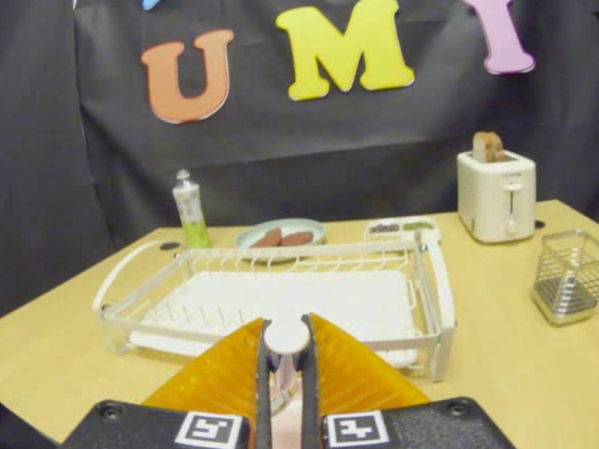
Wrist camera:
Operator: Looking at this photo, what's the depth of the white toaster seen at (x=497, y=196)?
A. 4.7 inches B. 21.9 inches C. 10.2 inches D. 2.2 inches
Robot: B. 21.9 inches
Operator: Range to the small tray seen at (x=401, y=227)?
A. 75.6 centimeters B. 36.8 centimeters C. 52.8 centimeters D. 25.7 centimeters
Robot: A. 75.6 centimeters
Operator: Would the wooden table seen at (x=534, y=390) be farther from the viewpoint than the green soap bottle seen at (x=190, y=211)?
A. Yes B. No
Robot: B. No
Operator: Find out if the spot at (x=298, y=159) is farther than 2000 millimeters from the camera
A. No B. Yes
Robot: A. No
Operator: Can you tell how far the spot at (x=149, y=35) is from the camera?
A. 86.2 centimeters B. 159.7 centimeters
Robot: A. 86.2 centimeters
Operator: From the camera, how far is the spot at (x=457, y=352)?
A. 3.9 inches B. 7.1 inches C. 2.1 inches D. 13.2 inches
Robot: D. 13.2 inches
